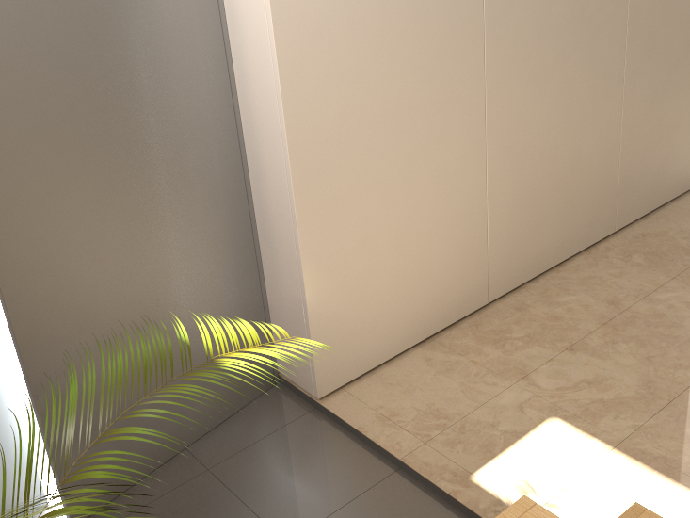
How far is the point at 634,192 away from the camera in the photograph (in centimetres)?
352

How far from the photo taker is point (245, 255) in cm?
257

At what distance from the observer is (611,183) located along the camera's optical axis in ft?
11.1

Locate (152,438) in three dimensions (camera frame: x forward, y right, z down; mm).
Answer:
(2471, -557, 521)

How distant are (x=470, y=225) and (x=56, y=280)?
1.40m

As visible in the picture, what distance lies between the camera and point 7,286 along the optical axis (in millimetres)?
1999

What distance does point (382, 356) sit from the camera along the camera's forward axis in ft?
9.19

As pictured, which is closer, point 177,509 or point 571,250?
point 177,509

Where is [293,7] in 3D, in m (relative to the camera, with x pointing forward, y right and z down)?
(2.15, -0.13, -0.65)

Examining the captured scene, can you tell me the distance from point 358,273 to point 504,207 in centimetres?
68

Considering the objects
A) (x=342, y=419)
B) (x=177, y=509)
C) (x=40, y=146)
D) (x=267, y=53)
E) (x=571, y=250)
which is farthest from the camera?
(x=571, y=250)

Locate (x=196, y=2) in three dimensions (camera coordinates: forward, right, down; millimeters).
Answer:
(2201, -393, -678)

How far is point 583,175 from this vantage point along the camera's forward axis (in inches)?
127

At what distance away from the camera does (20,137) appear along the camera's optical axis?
1.93 m

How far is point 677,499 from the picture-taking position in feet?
7.09

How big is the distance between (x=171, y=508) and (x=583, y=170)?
1949 millimetres

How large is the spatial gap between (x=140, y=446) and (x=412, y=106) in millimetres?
1282

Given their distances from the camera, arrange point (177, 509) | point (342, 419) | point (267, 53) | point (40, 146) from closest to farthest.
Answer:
1. point (40, 146)
2. point (267, 53)
3. point (177, 509)
4. point (342, 419)

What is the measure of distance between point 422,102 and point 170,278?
0.92 metres

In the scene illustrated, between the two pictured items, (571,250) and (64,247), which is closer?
(64,247)

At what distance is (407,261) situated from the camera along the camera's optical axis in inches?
108

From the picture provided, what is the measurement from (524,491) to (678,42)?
2.10m

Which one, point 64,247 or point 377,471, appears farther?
point 377,471
